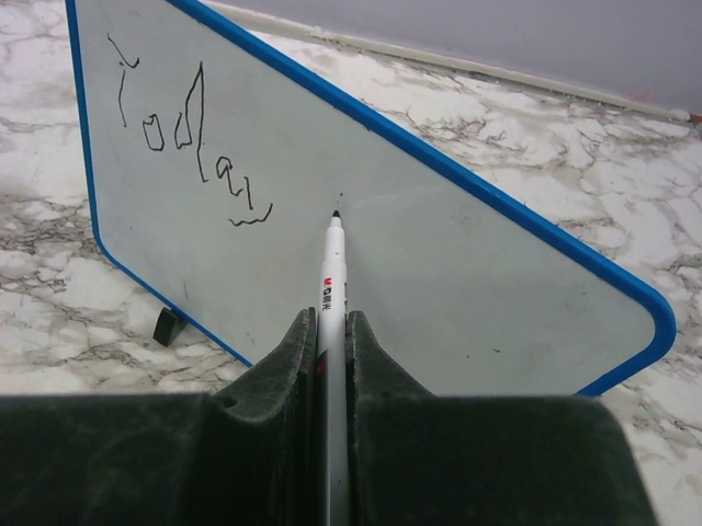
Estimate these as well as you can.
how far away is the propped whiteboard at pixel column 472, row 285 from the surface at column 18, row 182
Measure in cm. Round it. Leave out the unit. 39
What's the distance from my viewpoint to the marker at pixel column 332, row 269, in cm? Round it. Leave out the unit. 16
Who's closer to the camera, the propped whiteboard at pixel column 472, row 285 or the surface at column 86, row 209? propped whiteboard at pixel column 472, row 285
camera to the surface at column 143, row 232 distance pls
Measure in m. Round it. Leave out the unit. 0.28
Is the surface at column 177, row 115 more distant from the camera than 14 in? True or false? False.
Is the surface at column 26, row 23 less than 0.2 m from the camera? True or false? False.
